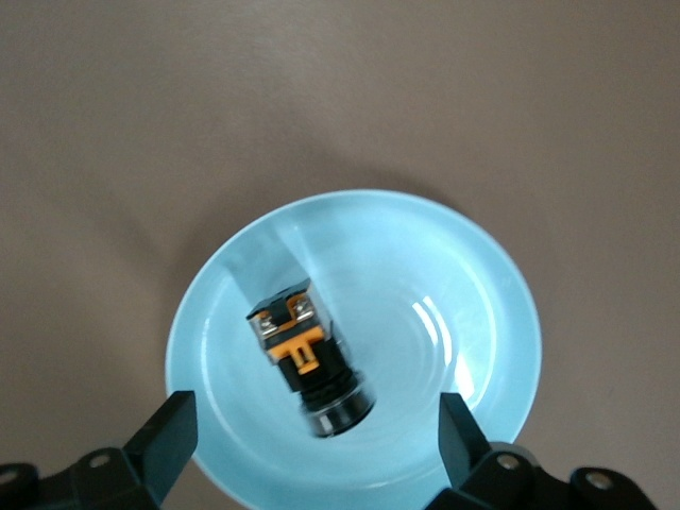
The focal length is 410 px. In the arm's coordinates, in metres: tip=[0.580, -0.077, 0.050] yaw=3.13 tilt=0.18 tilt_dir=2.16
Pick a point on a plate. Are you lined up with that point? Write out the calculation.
Plate: pixel (478, 276)
Spot straight below the gripper: (315, 390)
Error right in the picture ≈ 0.086 m
Error up in the picture ≈ 0.040 m
Picture right, in the arm's axes = (cos(yaw), sin(yaw)) = (cos(3.13), sin(3.13)) = (-1.000, 0.012)
Picture up, in the arm's axes = (-sin(yaw), cos(yaw)) = (-0.012, -1.000)
Move = error right · picture right + error up · picture up = 0.086 · (-1.000, 0.012) + 0.040 · (-0.012, -1.000) = (-0.086, -0.039) m
Goal = tip + move = (0.580, -0.077) + (-0.086, -0.039) = (0.494, -0.116) m
Length of the move = √((-0.086)² + (-0.039)²) = 0.094 m
Lined up (within 0.02 m)? 0.094 ≥ 0.02, so no
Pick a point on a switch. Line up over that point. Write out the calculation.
Switch: pixel (306, 358)
Spot straight below the gripper: (315, 390)
Error right in the picture ≈ -0.004 m
Error up in the picture ≈ 0.015 m
Picture right, in the arm's axes = (cos(yaw), sin(yaw)) = (cos(3.13), sin(3.13)) = (-1.000, 0.012)
Picture up, in the arm's axes = (-sin(yaw), cos(yaw)) = (-0.012, -1.000)
Move = error right · picture right + error up · picture up = -0.004 · (-1.000, 0.012) + 0.015 · (-0.012, -1.000) = (0.004, -0.015) m
Goal = tip + move = (0.580, -0.077) + (0.004, -0.015) = (0.584, -0.092) m
Length of the move = √(0.004² + (-0.015)²) = 0.016 m
Lined up before the move (within 0.02 m)? 0.016 < 0.02, so yes
